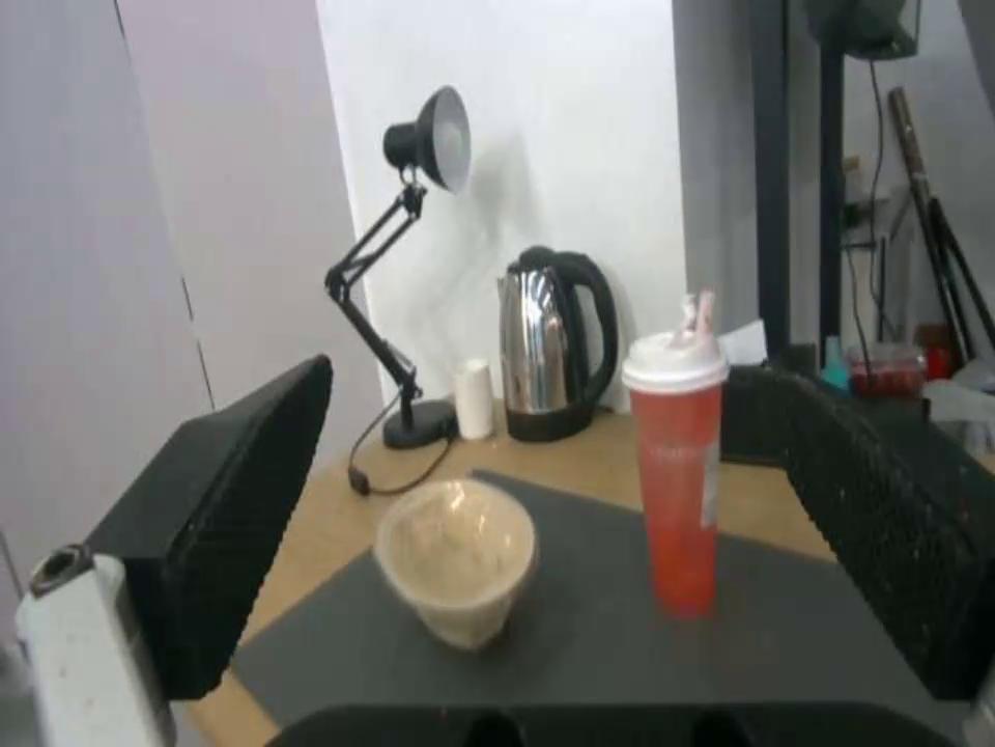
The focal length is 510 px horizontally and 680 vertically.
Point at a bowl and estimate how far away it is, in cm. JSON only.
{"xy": [458, 561], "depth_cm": 56.2}
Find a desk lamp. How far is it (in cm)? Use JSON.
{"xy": [407, 141], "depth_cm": 78.5}
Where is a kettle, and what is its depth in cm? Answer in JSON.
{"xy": [548, 342], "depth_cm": 81.4}
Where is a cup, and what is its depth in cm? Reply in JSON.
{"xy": [676, 467], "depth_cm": 42.4}
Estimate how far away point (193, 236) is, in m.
1.066
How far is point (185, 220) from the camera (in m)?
1.055
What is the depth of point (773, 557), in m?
0.505
